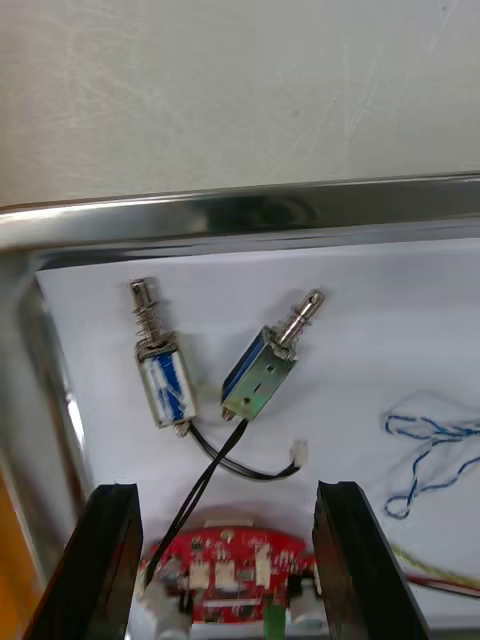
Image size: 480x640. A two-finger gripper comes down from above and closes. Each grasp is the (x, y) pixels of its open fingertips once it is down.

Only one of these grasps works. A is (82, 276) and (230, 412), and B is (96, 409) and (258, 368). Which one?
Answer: B

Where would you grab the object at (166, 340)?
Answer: [[111, 359], [212, 335]]

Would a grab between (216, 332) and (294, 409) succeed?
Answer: Yes

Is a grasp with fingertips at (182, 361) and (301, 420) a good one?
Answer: No

